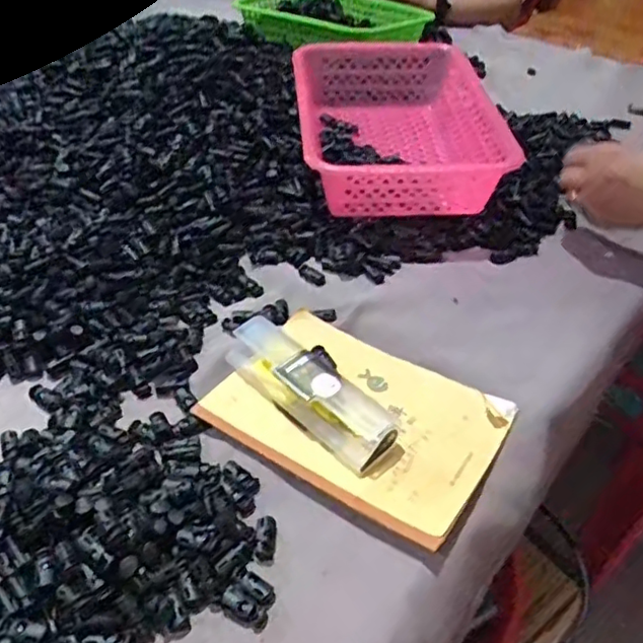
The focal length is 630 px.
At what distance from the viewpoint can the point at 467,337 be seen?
1.775 ft

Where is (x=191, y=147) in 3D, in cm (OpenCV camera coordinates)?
(-13.9, -18.6, 67.4)

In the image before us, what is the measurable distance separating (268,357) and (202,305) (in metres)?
0.13

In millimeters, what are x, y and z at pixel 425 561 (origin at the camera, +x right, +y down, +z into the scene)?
(67, 155, 408)

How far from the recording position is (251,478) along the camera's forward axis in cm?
45.0

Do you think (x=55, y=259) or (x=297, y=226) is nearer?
(x=55, y=259)

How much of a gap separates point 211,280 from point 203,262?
2.1cm

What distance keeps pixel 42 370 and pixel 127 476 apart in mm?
151

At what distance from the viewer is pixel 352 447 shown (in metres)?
0.46

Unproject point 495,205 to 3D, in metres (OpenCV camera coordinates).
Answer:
(0.182, -0.121, 0.661)

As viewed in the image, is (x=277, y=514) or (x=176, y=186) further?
(x=176, y=186)

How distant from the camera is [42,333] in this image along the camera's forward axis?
1.753 ft

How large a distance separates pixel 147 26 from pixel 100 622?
0.68 metres

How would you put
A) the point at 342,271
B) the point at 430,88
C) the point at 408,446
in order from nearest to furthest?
the point at 408,446 < the point at 342,271 < the point at 430,88

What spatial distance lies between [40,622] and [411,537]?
226 mm

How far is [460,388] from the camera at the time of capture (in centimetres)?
50.3

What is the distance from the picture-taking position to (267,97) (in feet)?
2.51

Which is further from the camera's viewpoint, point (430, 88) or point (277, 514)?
point (430, 88)

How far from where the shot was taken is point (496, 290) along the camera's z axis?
0.59 m

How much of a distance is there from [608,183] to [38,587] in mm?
568

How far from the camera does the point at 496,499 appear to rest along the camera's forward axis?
0.44m

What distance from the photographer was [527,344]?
54.6cm

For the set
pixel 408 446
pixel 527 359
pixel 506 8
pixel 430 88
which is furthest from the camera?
pixel 506 8
